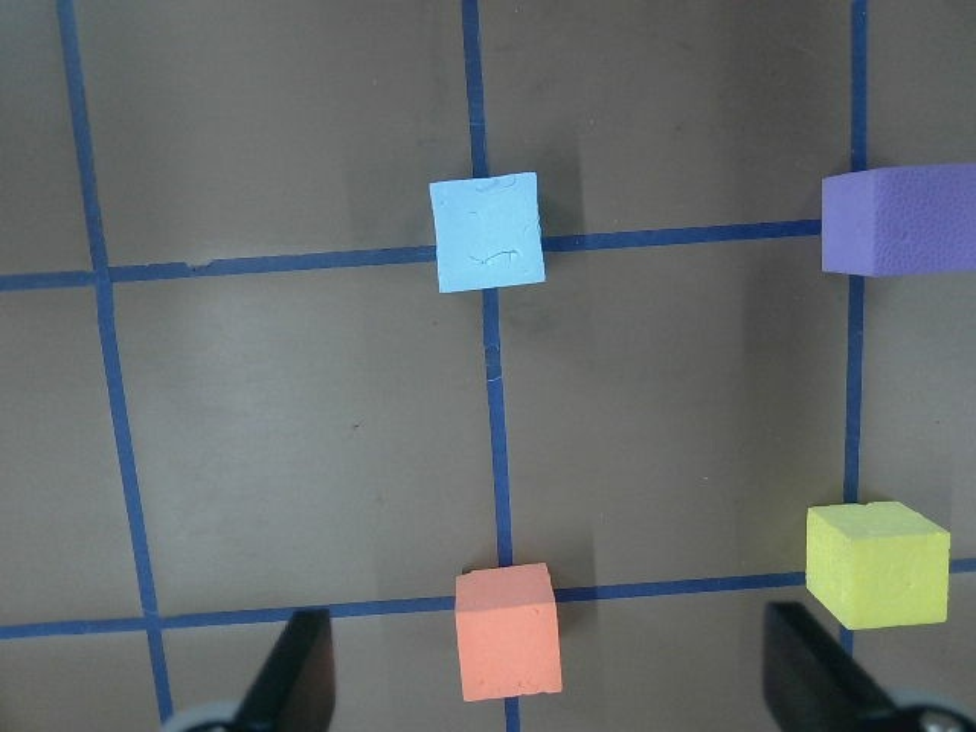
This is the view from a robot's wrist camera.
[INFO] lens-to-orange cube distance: 43cm.
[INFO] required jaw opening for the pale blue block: 6cm.
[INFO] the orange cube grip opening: 6cm.
